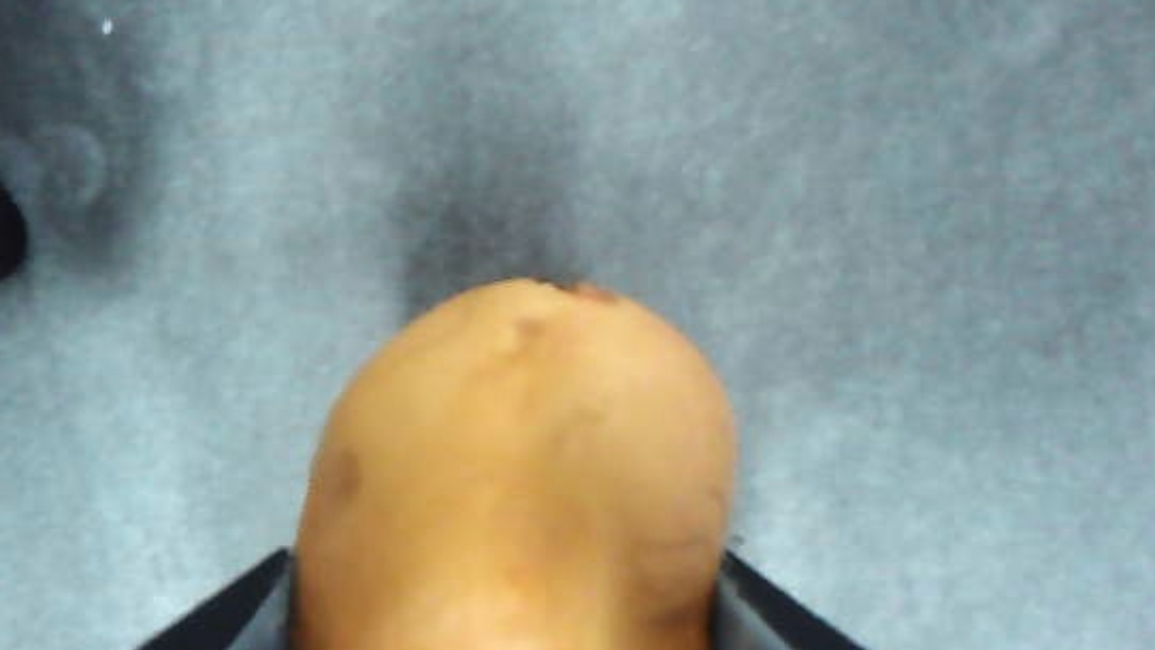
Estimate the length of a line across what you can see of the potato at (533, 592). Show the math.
True size: about 5.1 cm
Edges: (296, 576), (709, 605)
Size in pixels = sqrt((709 - 296)^2 + (605 - 576)^2) = 414 px
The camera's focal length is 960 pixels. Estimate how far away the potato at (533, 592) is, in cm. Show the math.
Distance from the camera = focal length * true size / size in pixels = 960 * 5.1 / 414 = 11.8 cm
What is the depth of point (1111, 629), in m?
0.16
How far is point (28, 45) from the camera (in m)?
0.18
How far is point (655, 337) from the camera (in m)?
0.13
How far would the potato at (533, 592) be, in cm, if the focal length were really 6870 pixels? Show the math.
Distance from the camera = focal length * true size / size in pixels = 6870 * 5.1 / 414 = 84.6 cm
